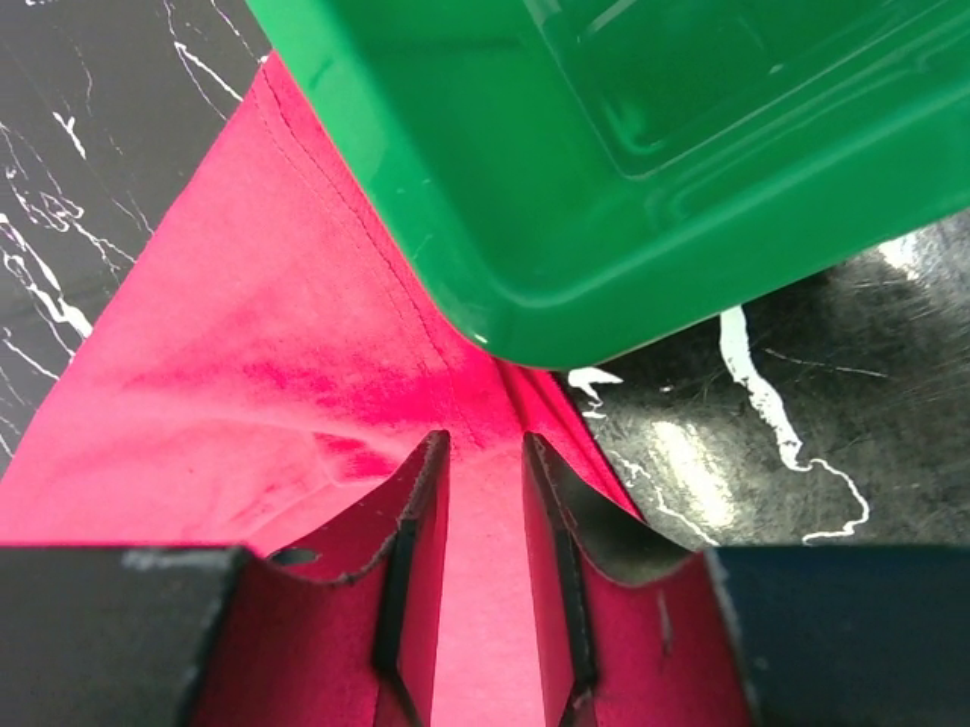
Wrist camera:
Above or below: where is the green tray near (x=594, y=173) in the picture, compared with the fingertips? The green tray near (x=594, y=173) appears above the fingertips in the picture.
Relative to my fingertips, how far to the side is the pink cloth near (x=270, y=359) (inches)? From here, 2.7 in to the left.
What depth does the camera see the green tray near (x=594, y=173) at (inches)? I'd estimate 4.6 in.
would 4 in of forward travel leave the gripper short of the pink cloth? no
